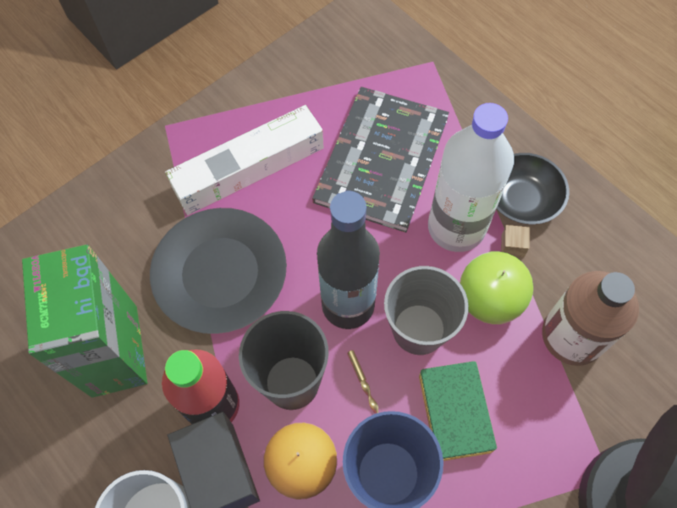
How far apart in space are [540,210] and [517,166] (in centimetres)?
6.0

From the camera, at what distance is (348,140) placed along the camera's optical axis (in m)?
0.875

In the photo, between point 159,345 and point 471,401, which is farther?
point 159,345

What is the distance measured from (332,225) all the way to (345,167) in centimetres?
26.0

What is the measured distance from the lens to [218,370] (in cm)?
66.0

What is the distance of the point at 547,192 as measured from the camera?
33.45 inches

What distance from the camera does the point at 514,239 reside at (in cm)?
80.3

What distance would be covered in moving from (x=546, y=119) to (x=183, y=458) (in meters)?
1.579

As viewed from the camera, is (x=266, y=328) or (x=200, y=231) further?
(x=200, y=231)

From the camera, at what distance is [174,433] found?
0.676m

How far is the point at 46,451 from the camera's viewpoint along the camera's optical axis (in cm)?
73.9

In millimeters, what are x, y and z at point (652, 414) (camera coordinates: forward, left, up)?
(747, -328, -168)

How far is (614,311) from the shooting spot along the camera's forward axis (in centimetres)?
66.5

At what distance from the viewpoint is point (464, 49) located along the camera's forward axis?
2061 millimetres

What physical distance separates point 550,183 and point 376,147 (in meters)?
0.213

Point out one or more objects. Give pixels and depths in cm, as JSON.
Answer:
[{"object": "cup", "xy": [425, 309], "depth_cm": 79.3}]

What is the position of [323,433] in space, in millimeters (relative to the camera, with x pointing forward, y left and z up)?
(695, 14, -175)

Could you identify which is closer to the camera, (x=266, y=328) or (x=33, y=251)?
(x=266, y=328)
